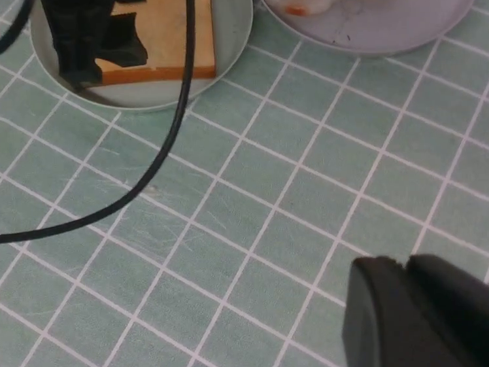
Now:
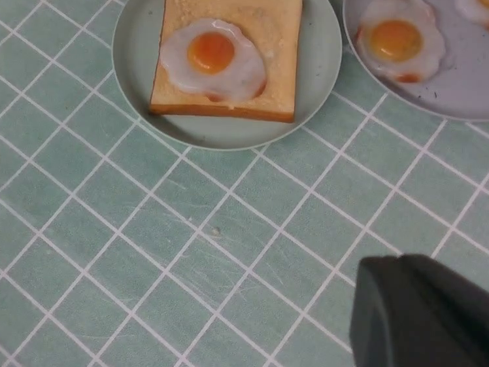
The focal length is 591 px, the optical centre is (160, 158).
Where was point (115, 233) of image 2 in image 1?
[51, 206]
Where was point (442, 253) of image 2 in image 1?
[376, 176]
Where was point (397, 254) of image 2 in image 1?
[333, 183]
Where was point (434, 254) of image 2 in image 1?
[368, 178]
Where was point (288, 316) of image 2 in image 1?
[235, 259]
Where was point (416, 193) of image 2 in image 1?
[343, 125]
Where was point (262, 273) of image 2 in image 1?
[204, 221]
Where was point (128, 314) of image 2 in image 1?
[73, 284]
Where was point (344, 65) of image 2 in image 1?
[257, 20]
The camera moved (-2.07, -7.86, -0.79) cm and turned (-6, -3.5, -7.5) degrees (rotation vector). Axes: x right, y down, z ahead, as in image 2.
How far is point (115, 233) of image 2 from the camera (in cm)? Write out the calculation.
Same point in image 1: (51, 206)
Lens distortion: small
Corrected for the turn = (51, 206) rotated by (6, 3.5, 7.5) degrees = (87, 132)
Disparity in y = 132 - 233 = -101 px
Pixels from centre = 132 - 158 = -26 px
Depth = (focal length × move down - pixels from centre × move ahead) / disparity = (591 × (-7.86) - (-26) × (-0.79)) / (-101) = (-4645.26 - 20.54) / (-101) = -4665.8 / (-101) = 46.2 cm
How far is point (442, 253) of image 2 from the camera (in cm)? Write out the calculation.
Same point in image 1: (376, 176)
Lens distortion: small
Corrected for the turn = (376, 176) rotated by (6, 3.5, 7.5) degrees = (418, 145)
Disparity in y = 145 - 253 = -108 px
Pixels from centre = 145 - 158 = -13 px
Depth = (focal length × move down - pixels from centre × move ahead) / disparity = (591 × (-7.86) - (-13) × (-0.79)) / (-108) = (-4645.26 - 10.27) / (-108) = -4655.53 / (-108) = 43.1 cm
